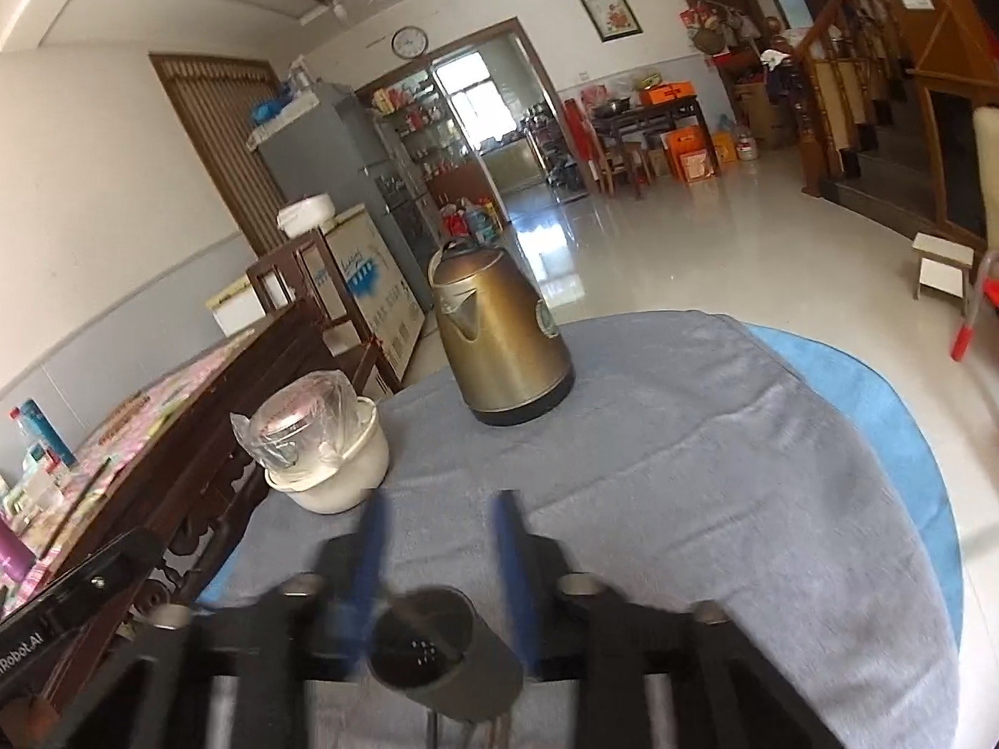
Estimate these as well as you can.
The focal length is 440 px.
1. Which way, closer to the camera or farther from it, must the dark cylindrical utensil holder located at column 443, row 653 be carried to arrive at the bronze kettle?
farther
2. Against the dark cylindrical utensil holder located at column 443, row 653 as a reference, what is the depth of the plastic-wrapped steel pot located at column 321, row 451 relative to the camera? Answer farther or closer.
farther
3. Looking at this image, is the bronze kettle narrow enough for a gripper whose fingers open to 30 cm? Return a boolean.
true
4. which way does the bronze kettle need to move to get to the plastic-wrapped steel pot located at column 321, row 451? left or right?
left
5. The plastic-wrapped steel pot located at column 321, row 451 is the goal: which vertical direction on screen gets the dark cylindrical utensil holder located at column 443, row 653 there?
up
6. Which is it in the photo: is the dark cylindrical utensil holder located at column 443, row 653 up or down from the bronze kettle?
down
